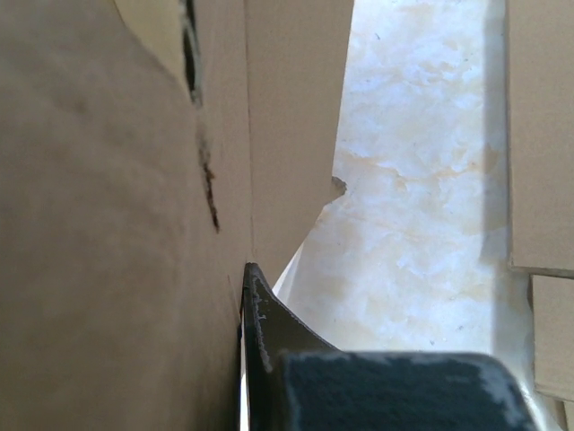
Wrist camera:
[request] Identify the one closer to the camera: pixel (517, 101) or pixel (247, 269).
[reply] Pixel (247, 269) is nearer the lens.
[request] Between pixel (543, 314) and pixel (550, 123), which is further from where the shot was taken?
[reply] Pixel (550, 123) is further away.
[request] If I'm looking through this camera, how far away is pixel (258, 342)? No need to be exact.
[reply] Depth: 8cm.
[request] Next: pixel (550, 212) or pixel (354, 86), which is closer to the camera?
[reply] It looks like pixel (550, 212) is nearer.
